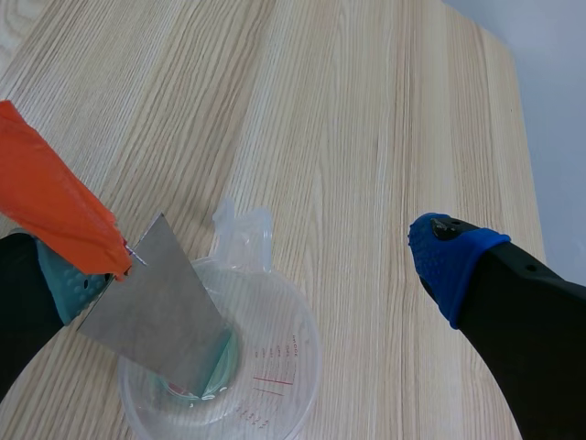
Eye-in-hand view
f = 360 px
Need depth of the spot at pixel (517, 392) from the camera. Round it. 8 centimetres
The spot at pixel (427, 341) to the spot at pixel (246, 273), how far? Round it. 21 centimetres
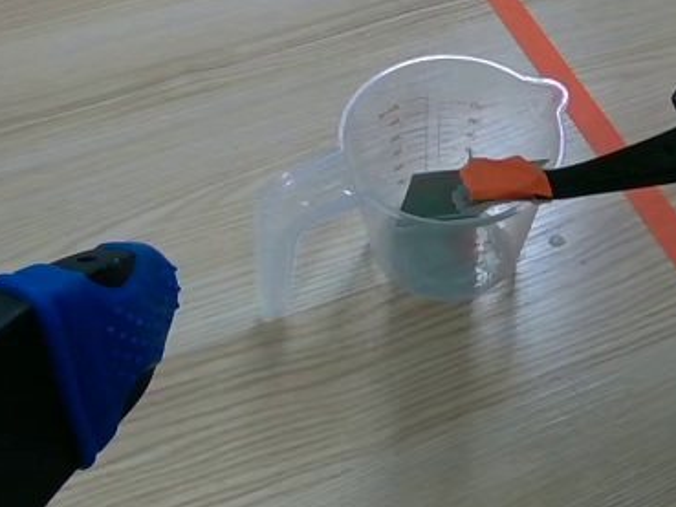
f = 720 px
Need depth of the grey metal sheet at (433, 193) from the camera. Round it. 29 centimetres
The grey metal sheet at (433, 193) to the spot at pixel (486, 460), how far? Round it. 12 centimetres
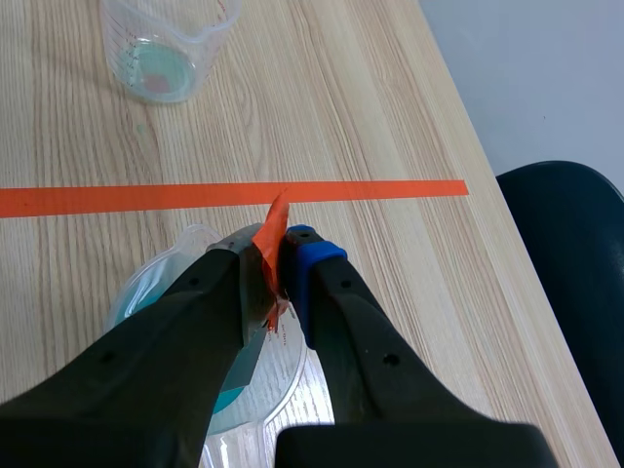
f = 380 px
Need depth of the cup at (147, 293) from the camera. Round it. 18 centimetres
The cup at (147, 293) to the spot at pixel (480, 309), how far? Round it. 33 centimetres
